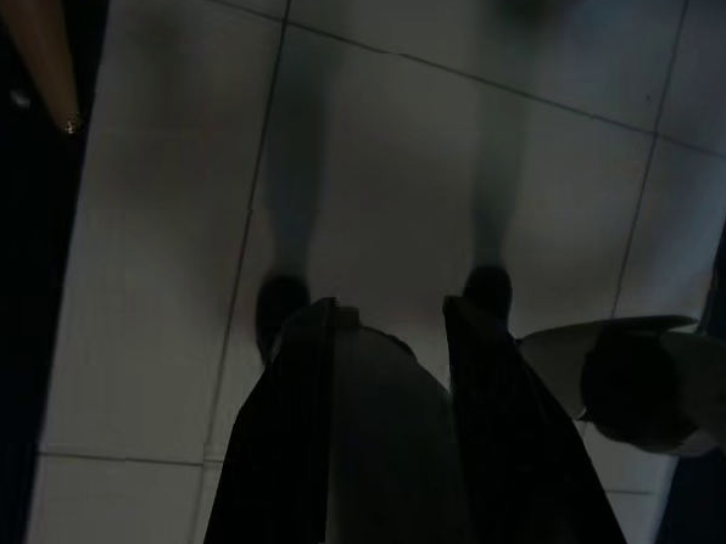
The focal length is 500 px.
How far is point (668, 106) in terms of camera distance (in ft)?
2.378

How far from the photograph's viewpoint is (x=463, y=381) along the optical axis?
8.8cm

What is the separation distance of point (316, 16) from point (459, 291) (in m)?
0.382

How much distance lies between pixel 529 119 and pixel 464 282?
0.767ft

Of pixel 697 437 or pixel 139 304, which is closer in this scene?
pixel 697 437

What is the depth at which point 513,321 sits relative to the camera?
689 mm

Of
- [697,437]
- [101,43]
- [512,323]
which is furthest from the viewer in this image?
[512,323]

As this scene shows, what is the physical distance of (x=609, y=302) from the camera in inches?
29.01

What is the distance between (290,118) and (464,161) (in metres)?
0.227

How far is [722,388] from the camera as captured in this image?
0.303 metres

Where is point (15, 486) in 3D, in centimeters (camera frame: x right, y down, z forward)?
(-39.5, 24.3, 56.5)

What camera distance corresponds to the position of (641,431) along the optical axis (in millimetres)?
354

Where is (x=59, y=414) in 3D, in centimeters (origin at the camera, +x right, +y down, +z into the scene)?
(-34.5, 16.2, 56.4)

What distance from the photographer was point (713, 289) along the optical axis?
791 millimetres

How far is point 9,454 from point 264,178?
425mm

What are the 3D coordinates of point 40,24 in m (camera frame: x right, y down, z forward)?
(-0.223, -0.171, 0.340)

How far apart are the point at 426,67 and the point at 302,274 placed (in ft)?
0.982

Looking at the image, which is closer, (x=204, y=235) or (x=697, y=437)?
(x=697, y=437)

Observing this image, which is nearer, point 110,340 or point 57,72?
point 57,72

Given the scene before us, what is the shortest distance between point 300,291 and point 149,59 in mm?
307

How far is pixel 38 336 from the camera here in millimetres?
550

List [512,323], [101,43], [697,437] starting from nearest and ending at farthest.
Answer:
1. [697,437]
2. [101,43]
3. [512,323]

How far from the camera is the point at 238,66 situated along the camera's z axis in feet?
1.833
